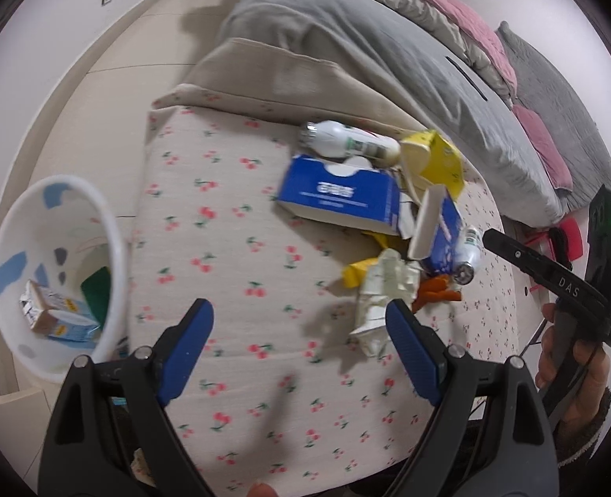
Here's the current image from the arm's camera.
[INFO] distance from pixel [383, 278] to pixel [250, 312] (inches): 3.8
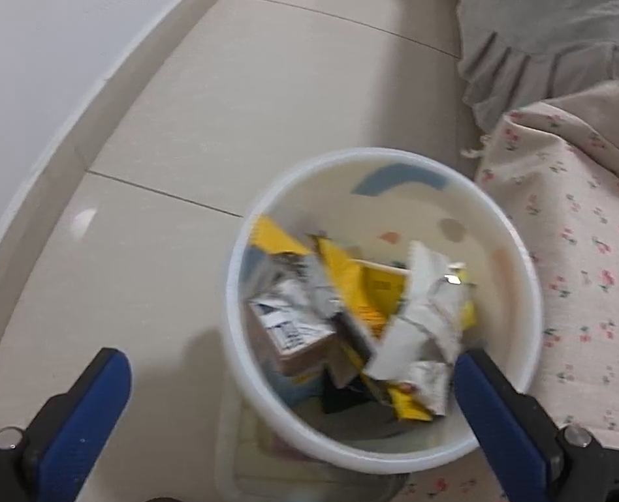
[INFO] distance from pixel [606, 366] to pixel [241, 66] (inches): 28.5
